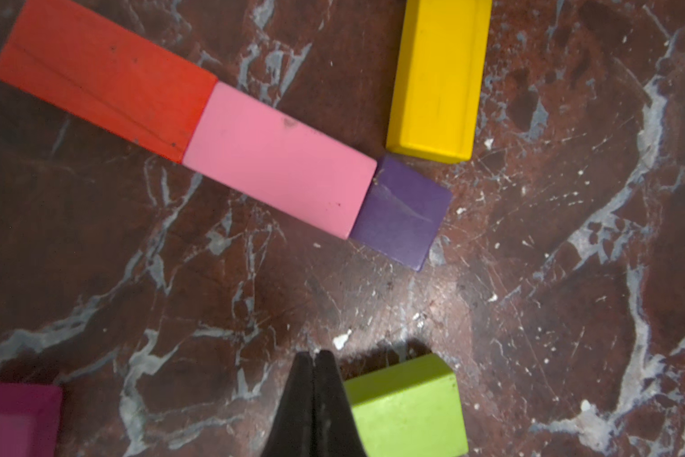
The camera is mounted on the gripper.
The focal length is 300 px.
- Alignment to the small purple cube at (404,207), two components please: lateral and vertical. Give it in cm. A rough figure will do. Positive means right and down.
= 3, -4
- Sideways, where's the yellow rectangular bar at (446,19) compared to the fingertips (cm)? A rough figure will do. Count right as positive.
= 5
- Distance of the pink rectangular bar at (252,147) from the lens (cm)? A rough figure will do.
= 10
- The lime green block at (404,399) sits on which side of the fingers, left or right?
= right
